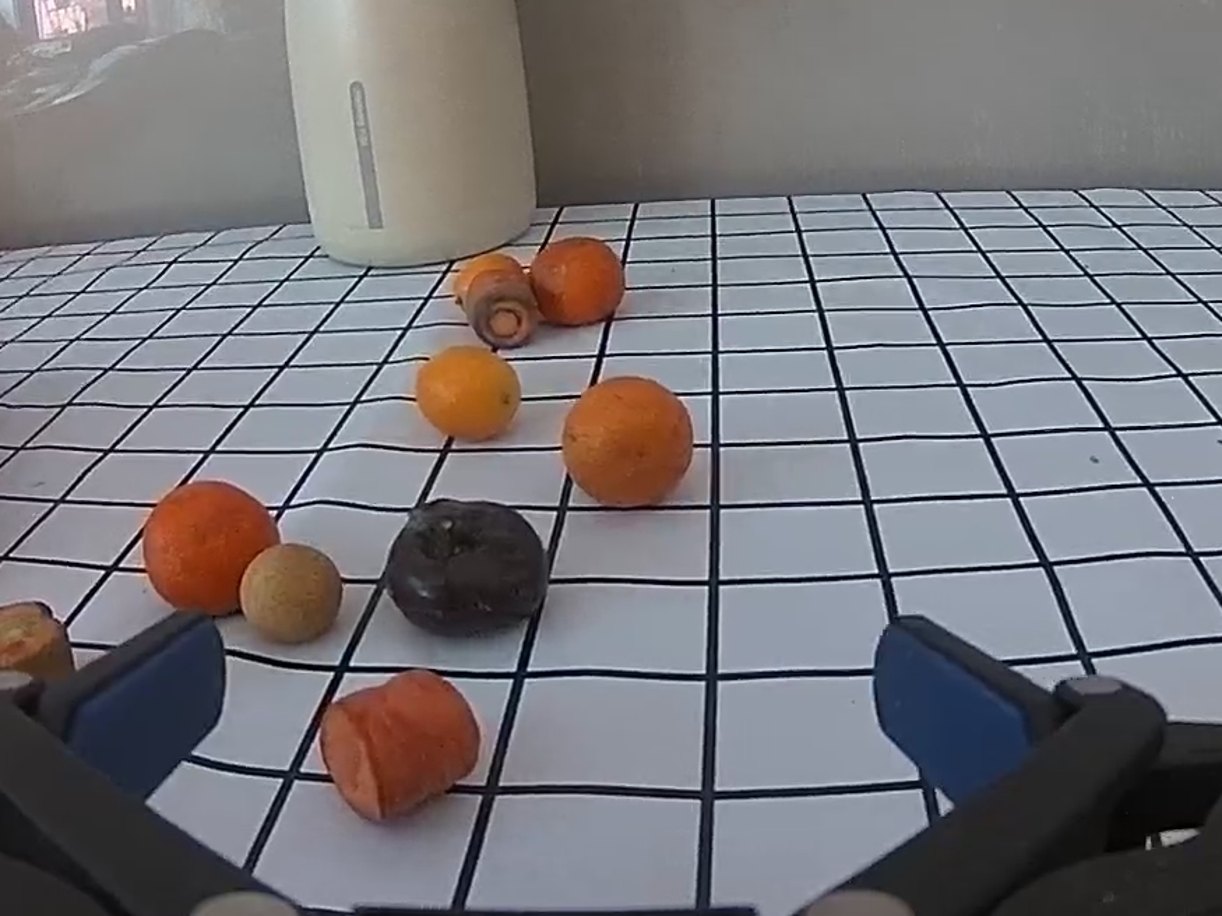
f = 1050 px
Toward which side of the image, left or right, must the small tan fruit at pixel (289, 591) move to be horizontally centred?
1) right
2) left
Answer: 1
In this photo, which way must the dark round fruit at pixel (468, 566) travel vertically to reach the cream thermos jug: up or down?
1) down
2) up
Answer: 2
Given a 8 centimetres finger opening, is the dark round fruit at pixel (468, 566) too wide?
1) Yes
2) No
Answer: 2
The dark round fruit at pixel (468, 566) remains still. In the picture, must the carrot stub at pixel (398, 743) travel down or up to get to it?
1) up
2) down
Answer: 1
